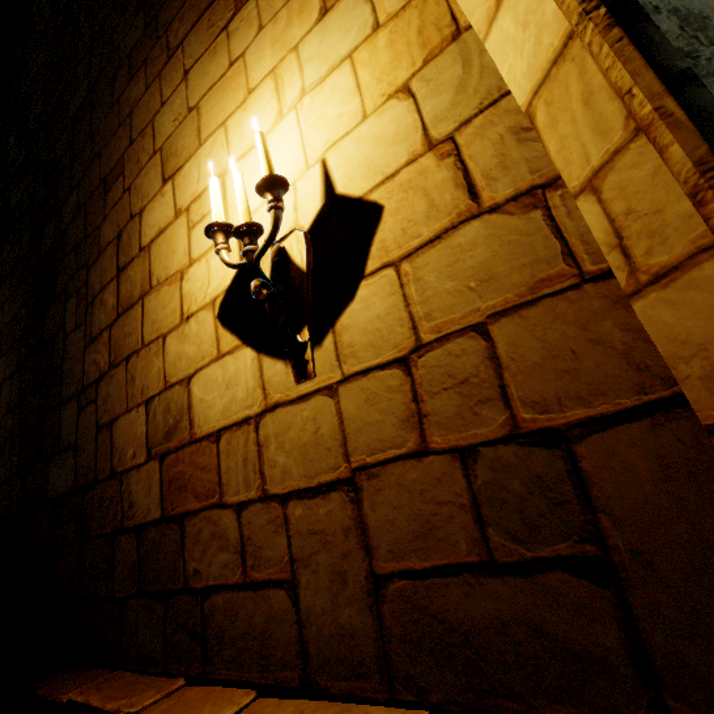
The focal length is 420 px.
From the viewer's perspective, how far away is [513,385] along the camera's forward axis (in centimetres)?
116

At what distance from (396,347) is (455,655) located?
89cm

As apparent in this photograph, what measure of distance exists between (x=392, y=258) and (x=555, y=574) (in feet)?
3.42

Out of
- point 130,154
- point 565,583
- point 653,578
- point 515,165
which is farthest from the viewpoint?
point 130,154

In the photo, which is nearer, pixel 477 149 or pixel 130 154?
pixel 477 149

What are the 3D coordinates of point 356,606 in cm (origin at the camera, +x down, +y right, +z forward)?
(79, 0, 135)

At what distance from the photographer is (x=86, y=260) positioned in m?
3.29

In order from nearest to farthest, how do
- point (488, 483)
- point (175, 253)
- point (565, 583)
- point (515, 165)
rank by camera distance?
point (565, 583) → point (488, 483) → point (515, 165) → point (175, 253)

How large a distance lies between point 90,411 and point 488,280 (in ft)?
8.95

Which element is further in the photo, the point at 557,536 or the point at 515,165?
the point at 515,165

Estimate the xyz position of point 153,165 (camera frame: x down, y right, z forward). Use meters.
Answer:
(-1.29, -1.37, 2.78)

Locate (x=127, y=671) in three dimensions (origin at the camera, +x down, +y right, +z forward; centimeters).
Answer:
(155, -113, 207)

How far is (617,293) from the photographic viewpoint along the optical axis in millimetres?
1039

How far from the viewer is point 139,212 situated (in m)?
2.80

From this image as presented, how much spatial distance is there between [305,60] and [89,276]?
236cm

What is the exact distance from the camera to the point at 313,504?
59.6 inches

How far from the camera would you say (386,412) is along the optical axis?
1399 mm

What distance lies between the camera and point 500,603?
3.62 ft

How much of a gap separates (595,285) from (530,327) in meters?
0.19

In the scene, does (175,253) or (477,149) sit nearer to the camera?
(477,149)

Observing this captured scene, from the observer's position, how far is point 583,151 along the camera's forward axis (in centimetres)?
106

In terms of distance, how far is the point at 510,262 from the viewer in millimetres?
1211

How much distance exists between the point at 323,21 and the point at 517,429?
6.52 ft
